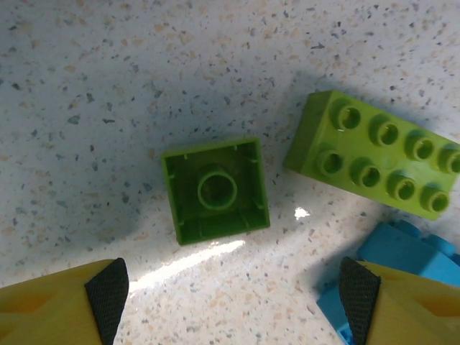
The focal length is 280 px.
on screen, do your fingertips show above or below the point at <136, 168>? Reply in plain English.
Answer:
The fingertips appear below the point at <136, 168> in the image.
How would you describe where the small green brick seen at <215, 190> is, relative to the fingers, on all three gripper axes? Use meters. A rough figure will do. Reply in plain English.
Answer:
The fingertips will meet the small green brick seen at <215, 190> after a gripper-frame move of 0.01 m to the left, 0.02 m up and 0.02 m forward.
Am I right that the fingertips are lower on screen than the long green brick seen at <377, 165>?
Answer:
Yes.
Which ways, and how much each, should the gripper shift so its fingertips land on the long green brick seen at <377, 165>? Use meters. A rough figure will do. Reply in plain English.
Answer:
In gripper coordinates, the offset from the fingertips to the long green brick seen at <377, 165> is 0.05 m to the right, 0.03 m up and 0.02 m forward.
